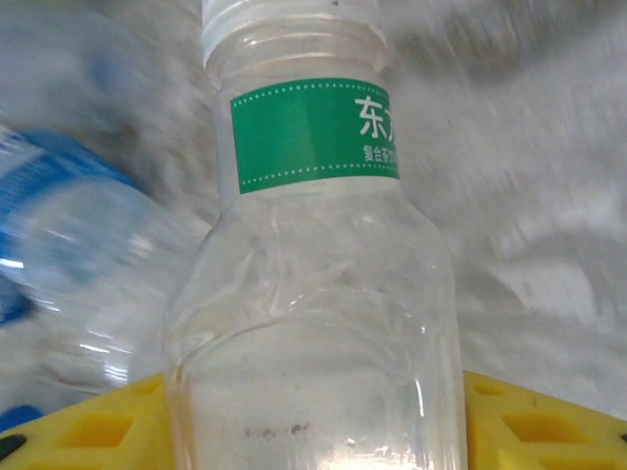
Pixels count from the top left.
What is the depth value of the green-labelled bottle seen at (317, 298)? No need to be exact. 7cm from the camera.
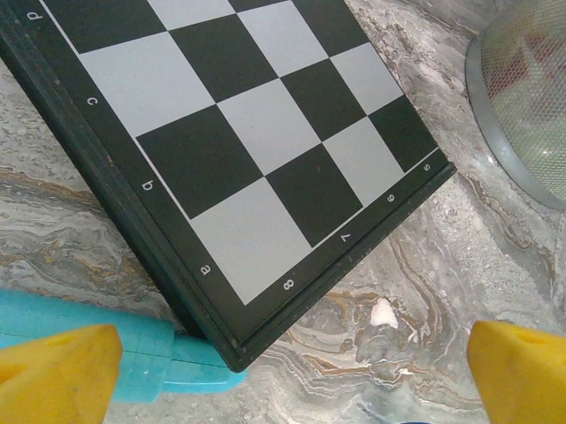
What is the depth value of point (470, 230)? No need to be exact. 27cm from the camera.
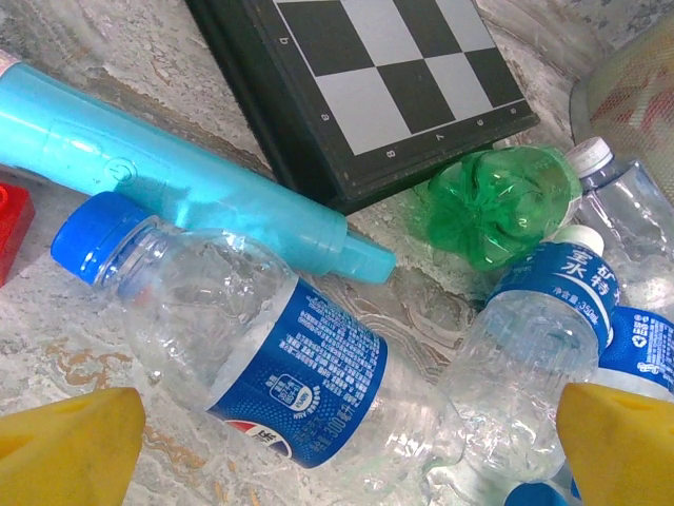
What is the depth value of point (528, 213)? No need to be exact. 19cm from the camera.
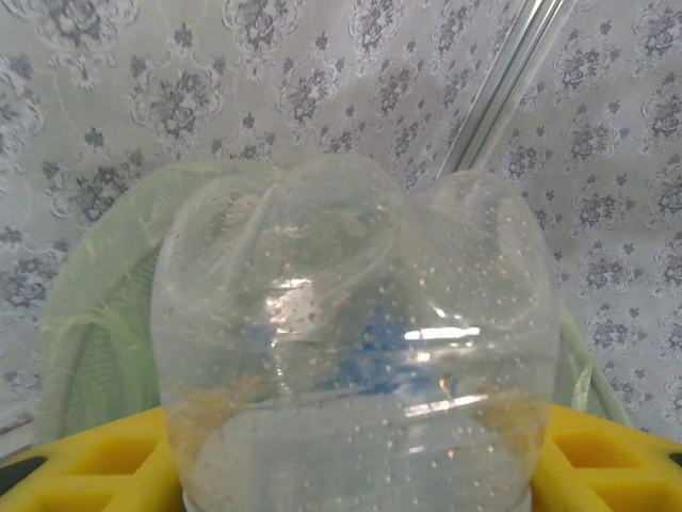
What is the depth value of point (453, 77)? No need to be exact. 49cm from the camera.
